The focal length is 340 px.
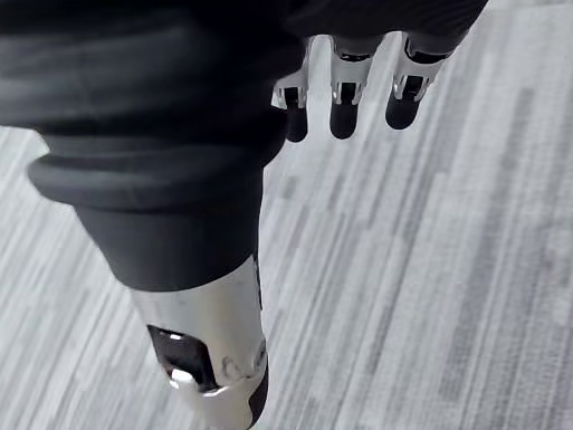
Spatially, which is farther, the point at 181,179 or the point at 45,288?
the point at 45,288

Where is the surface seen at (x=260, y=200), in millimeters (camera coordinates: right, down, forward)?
(-5, -3, 63)

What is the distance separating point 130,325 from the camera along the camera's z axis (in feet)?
2.925

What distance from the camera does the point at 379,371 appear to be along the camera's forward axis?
52.6 centimetres

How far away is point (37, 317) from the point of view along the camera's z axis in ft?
3.854

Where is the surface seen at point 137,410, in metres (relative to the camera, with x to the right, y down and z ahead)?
(-0.334, 0.441, 0.791)

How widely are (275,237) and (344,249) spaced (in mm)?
161

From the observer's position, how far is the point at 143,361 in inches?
32.58

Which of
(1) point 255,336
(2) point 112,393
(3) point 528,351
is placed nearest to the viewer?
(1) point 255,336

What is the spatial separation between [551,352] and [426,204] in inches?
10.32

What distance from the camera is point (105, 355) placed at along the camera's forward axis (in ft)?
2.981

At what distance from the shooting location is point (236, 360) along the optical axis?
0.233ft

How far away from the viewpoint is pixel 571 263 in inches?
17.20

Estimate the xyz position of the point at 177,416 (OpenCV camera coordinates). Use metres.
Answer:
(-0.227, 0.419, 0.726)

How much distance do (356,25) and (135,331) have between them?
0.954 meters

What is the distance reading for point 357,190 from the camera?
634 mm

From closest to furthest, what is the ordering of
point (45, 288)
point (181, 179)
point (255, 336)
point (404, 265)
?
point (181, 179) < point (255, 336) < point (404, 265) < point (45, 288)

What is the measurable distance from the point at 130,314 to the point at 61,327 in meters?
0.331

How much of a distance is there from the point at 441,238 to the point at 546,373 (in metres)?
0.218

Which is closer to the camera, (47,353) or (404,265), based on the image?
(404,265)

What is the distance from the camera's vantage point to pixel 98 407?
866 mm

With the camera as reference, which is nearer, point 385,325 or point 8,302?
point 385,325

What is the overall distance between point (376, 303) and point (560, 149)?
36.5 cm
